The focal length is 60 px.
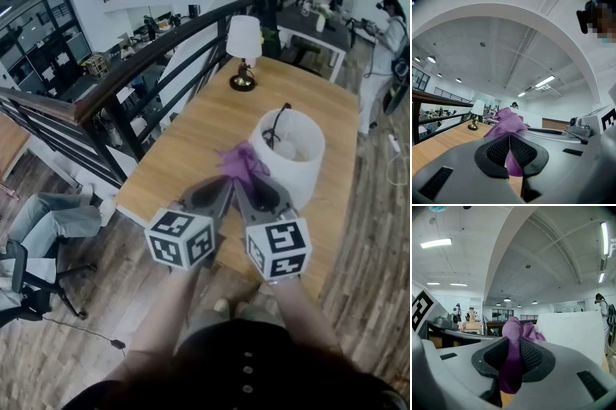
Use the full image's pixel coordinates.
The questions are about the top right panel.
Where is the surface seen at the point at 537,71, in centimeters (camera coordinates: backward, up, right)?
(-284.9, 157.3, 126.3)

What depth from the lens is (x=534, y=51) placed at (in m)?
1.925

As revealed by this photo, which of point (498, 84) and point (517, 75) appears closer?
point (517, 75)

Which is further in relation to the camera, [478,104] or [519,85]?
[519,85]

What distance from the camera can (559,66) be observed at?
203.1 centimetres

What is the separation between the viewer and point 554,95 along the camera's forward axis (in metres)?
3.175

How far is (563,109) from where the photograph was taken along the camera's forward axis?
2798 mm

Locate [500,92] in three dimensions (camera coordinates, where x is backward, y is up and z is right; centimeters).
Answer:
(-617.7, 103.5, -144.1)

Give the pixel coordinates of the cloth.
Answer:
(507, 124)

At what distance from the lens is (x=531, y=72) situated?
3.096 m

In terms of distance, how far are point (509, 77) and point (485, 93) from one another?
3.173m

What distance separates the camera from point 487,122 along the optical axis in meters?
1.679

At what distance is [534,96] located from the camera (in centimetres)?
554.5

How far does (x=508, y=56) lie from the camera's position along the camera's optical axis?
8.446 feet

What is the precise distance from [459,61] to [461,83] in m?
2.463

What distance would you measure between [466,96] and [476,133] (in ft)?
21.177

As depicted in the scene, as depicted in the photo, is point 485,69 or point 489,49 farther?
point 485,69

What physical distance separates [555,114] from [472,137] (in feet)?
13.016
